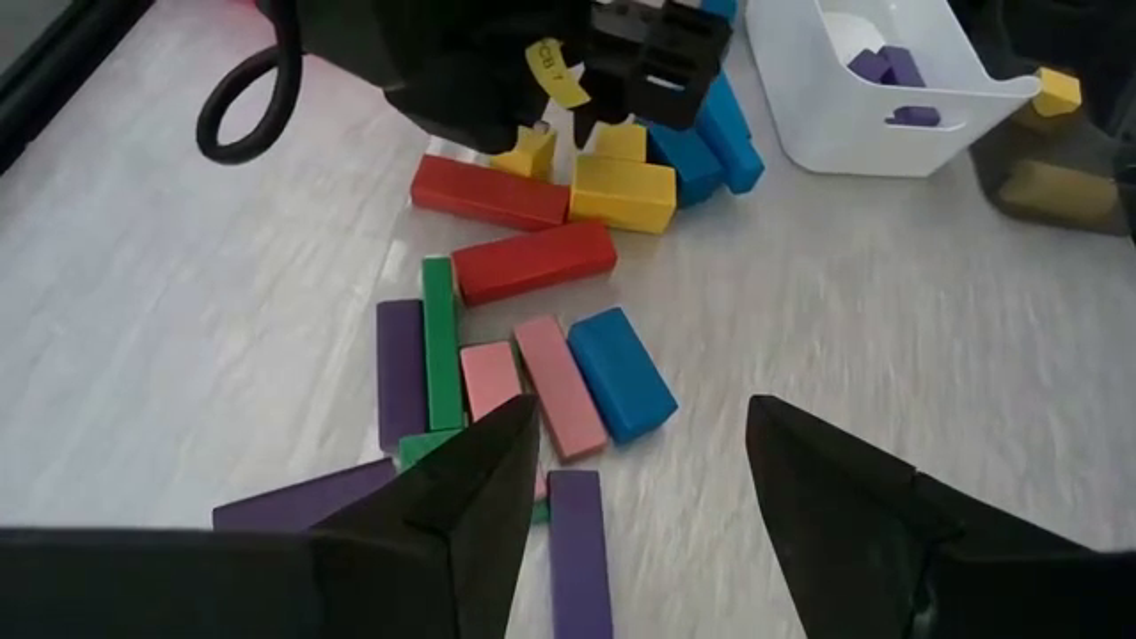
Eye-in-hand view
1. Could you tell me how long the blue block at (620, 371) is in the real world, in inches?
~2.5 in
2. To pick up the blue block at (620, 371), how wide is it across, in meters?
~0.035 m
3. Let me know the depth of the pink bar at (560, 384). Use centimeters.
~28.9 cm
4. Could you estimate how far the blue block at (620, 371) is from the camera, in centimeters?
~28.5 cm
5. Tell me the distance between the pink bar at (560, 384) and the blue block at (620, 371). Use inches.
~1.2 in
